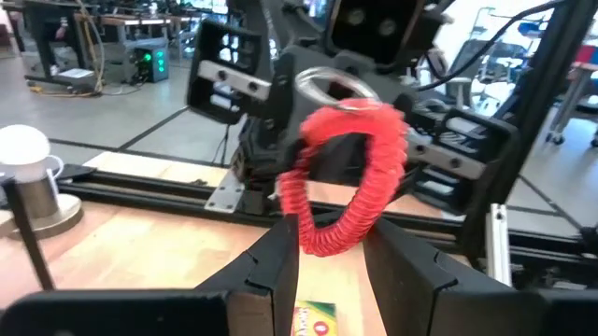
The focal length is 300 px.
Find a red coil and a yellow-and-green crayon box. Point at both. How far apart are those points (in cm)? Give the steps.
Red coil: at (377, 121), depth ≈ 9.1 cm
Yellow-and-green crayon box: at (314, 315), depth ≈ 36.2 cm
Offset across the image ≈ 18.9 cm
Depth offset = 36.2 - 9.1 = 27.1 cm
Distance = sqrt(offset across the image^2 + depth offset^2) = sqrt(18.9^2 + 27.1^2) = 33.0 cm
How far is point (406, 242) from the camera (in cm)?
8.0
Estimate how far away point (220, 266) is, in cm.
43.0
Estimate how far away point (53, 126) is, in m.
2.794
